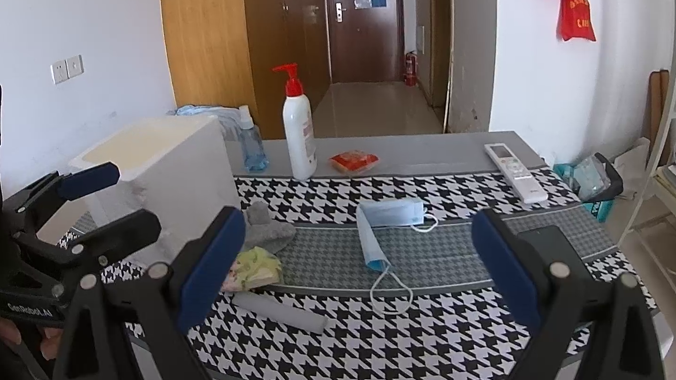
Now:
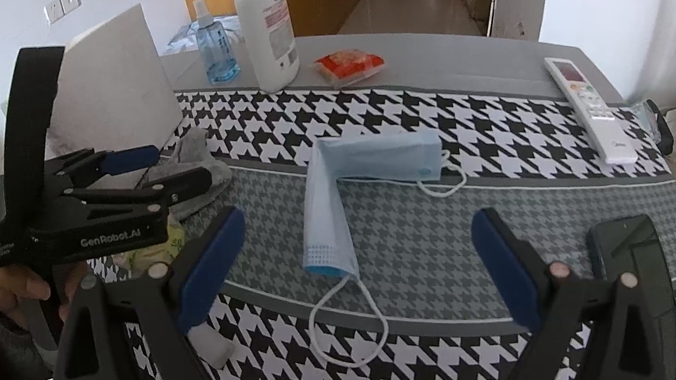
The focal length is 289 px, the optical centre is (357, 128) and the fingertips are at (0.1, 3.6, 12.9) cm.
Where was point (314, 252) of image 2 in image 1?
[372, 255]
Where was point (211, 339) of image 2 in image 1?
[310, 320]
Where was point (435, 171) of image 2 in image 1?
[420, 218]
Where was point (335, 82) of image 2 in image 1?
[348, 173]
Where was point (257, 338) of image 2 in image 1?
[340, 313]
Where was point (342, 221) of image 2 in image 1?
[377, 245]
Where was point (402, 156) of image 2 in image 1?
[403, 211]
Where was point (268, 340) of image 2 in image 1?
[347, 312]
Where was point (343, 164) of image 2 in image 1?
[371, 218]
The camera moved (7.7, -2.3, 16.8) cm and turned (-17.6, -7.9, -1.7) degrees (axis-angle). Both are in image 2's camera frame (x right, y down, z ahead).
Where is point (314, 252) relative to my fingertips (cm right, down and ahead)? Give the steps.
In image 1: (372, 255)
Lens distortion: small
Corrected for the turn = (372, 255) rotated by (17.6, 7.9, 1.7) degrees = (408, 161)
Disparity in x = 408 - 314 = 94 px
Pixels from centre = 408 - 357 = 51 px
Depth = (focal length * move right - pixels from centre * move ahead) / disparity = (289 * 7.7 - 51 * 16.8) / 94 = (2225.3 - 856.8) / 94 = 1368.5 / 94 = 14.6 cm
Right of the camera: about -2.4 cm
Down from the camera: about 6.8 cm
From the fingertips = (right, down, depth) - fingertips = (-2.4, 6.8, 14.6) - (0.1, 3.6, 12.9) = (-2.5, 3.2, 1.7) cm
If I closed now, would that point be between the fingertips? no
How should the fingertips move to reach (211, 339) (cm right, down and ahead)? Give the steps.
In image 1: (310, 320)
Lens distortion: too large to triangulate
Depth by eye: about 12.1 cm
Right of the camera: about -8.8 cm
Down from the camera: about 12.7 cm
From the fingertips = (right, down, depth) - fingertips = (-8.8, 12.7, 12.1) - (0.1, 3.6, 12.9) = (-8.9, 9.1, -0.8) cm
If I closed now, would that point be between the fingertips? no
